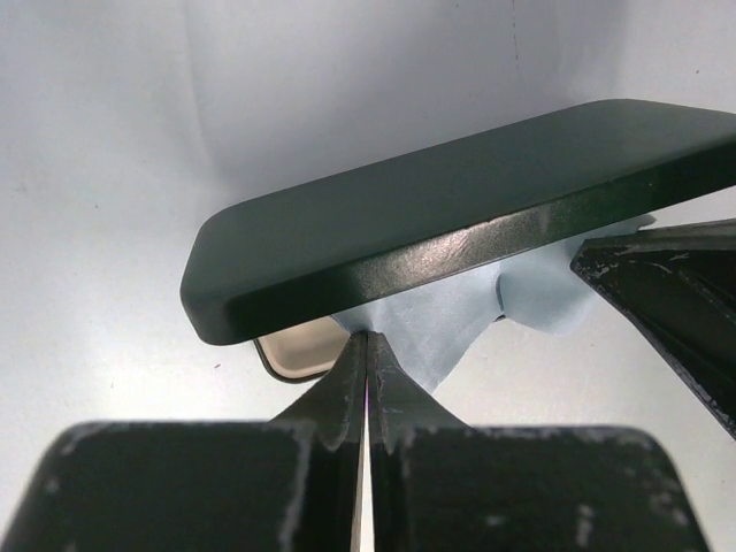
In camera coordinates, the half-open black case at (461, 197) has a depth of 12.3 centimetres.
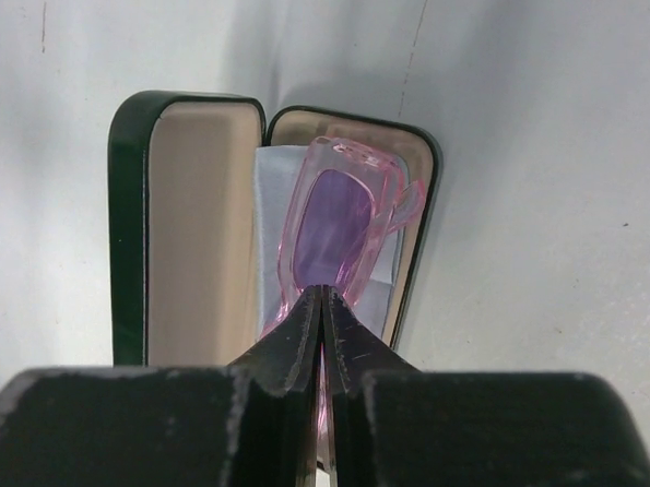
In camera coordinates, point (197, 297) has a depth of 15.5 centimetres.
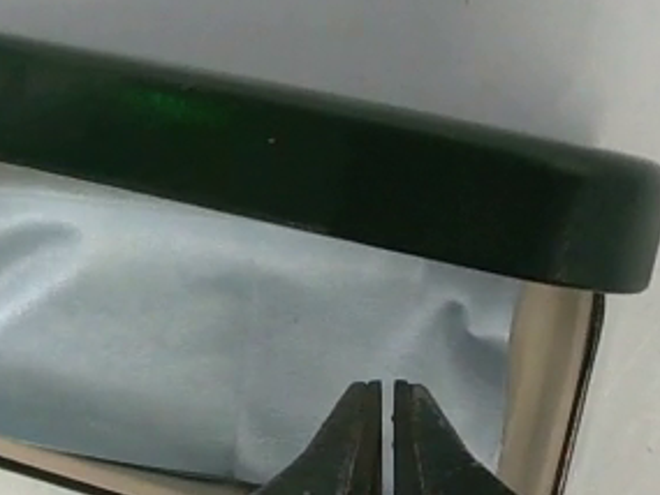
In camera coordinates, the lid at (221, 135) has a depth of 9.9 centimetres.
